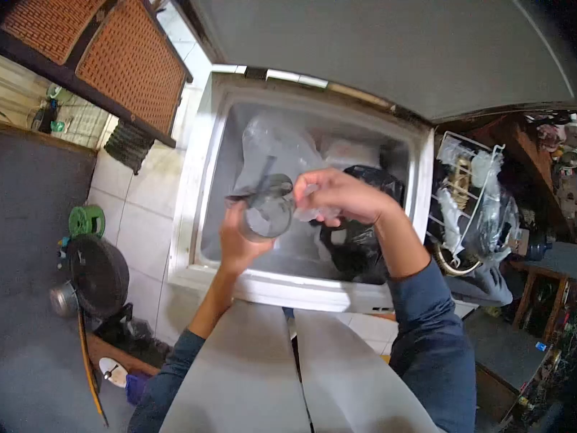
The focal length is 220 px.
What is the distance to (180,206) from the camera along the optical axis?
39.6cm

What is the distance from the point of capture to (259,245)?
14.69 inches

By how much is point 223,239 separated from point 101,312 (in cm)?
138.6

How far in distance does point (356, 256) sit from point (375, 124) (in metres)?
0.314

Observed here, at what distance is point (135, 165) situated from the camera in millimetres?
1146

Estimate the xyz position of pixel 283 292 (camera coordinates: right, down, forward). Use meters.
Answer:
(-0.008, 0.149, 0.417)

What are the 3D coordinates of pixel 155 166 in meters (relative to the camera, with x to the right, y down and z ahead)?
(-0.805, -0.310, 1.155)

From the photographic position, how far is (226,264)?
363 mm

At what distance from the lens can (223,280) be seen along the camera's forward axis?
356mm

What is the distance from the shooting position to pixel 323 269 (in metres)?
0.584

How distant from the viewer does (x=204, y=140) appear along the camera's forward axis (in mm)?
400

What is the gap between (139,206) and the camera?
1173 mm

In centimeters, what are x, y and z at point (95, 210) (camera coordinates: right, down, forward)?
(-130.9, -5.2, 108.3)

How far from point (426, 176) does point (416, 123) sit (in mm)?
131

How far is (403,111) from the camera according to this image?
0.429 metres

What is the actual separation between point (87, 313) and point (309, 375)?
1.608 metres
